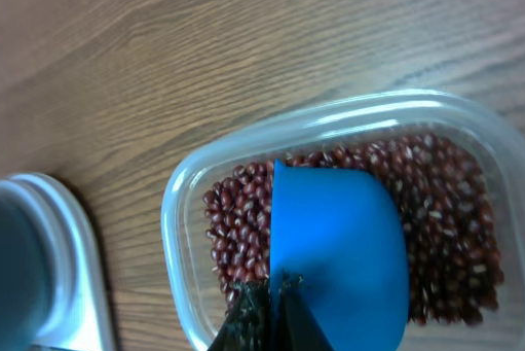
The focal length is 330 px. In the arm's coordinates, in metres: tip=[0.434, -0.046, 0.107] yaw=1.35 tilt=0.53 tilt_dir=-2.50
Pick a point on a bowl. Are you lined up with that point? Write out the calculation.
Bowl: pixel (523, 334)
Where the gripper would land: (357, 220)
Gap right in the image: about 0.085 m
Gap up in the image: about -0.050 m
Image right, in the arm's axes = (cos(yaw), sin(yaw)) = (cos(1.35), sin(1.35)) = (0.219, 0.976)
Image up, in the arm's axes = (-sin(yaw), cos(yaw)) = (-0.976, 0.219)
Move = gap right * image right + gap up * image up = 0.085 * (0.219, 0.976) + (-0.050) * (-0.976, 0.219) = (0.067, 0.072) m
Target = tip + move = (0.434, -0.046) + (0.067, 0.072) = (0.501, 0.026) m
Distance to move = sqrt(0.067^2 + 0.072^2) = 0.098 m
Lined up (within 0.02 m)? 0.098 >= 0.02, so no
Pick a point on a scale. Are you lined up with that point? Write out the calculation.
Scale: pixel (75, 342)
Where the gripper would land: (357, 220)
Gap right in the image: about -0.237 m
Gap up in the image: about -0.129 m
Image right, in the arm's axes = (cos(yaw), sin(yaw)) = (cos(1.35), sin(1.35)) = (0.219, 0.976)
Image up, in the arm's axes = (-sin(yaw), cos(yaw)) = (-0.976, 0.219)
Move = gap right * image right + gap up * image up = -0.237 * (0.219, 0.976) + (-0.129) * (-0.976, 0.219) = (0.074, -0.260) m
Target = tip + move = (0.434, -0.046) + (0.074, -0.260) = (0.508, -0.306) m
Distance to move = sqrt(0.074^2 + (-0.260)^2) = 0.270 m
Lined up (within 0.02 m)? 0.270 >= 0.02, so no
